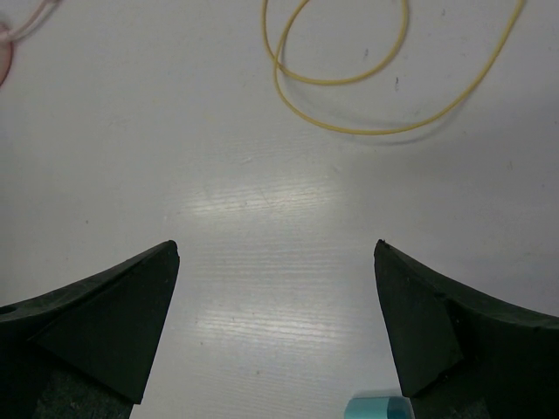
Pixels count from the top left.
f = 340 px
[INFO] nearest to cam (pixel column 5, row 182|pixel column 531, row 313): Pixel column 531, row 313.
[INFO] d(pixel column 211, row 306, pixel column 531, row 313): 27.9 centimeters.
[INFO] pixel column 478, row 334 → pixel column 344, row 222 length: 21.1 centimeters.
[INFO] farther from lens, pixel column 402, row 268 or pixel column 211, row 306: Pixel column 211, row 306.
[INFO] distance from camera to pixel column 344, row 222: 27.8 centimeters.
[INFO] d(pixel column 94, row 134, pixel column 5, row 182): 15.7 centimeters.
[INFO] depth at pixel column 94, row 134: 37.9 centimeters.
